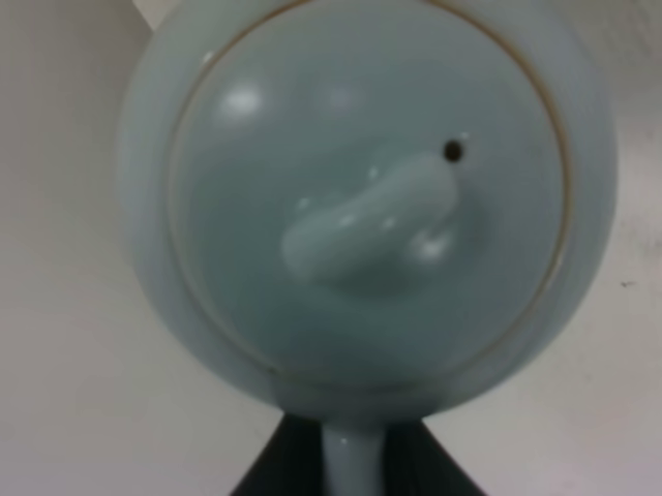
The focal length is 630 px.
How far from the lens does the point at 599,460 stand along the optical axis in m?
0.311

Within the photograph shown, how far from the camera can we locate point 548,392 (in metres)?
0.294

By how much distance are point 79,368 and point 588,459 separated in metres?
0.253

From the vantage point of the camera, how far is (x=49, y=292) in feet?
0.935

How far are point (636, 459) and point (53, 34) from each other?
1.027 feet

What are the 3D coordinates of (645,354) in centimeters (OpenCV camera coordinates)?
(11.5, 3.8, 23.7)

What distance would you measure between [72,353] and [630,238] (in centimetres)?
24.4

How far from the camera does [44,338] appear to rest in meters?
0.292

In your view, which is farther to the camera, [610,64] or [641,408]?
[641,408]

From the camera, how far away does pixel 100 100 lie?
0.869 ft

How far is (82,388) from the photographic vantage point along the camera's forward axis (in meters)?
0.305

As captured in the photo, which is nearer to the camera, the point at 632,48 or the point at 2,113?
the point at 632,48

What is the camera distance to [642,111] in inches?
6.62

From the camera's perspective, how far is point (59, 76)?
10.15 inches

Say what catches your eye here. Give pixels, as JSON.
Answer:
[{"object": "blue porcelain teapot", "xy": [367, 197]}]

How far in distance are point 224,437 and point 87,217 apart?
13.7 centimetres

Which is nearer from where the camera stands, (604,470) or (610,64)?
(610,64)

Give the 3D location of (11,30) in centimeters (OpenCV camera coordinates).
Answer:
(-12.8, -8.8, 24.9)
